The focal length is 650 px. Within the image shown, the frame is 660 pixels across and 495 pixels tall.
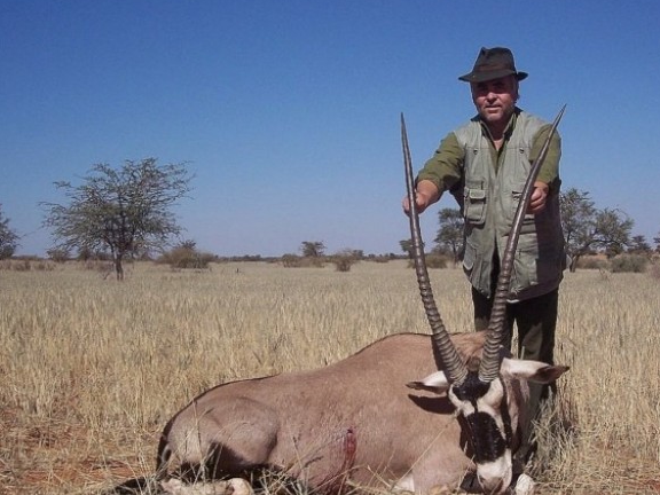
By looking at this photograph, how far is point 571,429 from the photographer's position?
184 inches

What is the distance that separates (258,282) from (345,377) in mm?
20055

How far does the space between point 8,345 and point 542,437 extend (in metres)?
6.00

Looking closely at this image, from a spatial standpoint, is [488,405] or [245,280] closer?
[488,405]

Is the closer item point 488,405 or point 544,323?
point 488,405

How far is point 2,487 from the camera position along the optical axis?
12.8 ft

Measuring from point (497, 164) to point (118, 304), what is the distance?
9.56m

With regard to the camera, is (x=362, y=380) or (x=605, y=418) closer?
(x=362, y=380)

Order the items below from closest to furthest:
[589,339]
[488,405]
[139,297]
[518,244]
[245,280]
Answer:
[488,405], [518,244], [589,339], [139,297], [245,280]

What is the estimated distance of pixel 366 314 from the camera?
10117mm

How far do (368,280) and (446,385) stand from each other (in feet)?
74.7

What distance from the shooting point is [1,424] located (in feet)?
17.2

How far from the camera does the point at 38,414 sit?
18.1 feet

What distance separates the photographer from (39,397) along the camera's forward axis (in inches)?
226

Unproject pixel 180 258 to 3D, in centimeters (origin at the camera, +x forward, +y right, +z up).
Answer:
(4553, -1019, -74)

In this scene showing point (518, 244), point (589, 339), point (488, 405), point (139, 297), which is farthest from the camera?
point (139, 297)

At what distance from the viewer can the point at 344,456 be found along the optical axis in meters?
3.75

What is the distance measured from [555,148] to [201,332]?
5362 mm

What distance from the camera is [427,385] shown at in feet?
12.0

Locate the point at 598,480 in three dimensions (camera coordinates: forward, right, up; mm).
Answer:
(3841, 1622, -1409)

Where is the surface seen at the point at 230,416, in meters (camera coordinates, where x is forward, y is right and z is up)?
(3.63, -0.54, -0.93)

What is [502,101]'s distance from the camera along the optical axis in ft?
14.2

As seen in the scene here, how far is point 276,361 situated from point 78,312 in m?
5.37
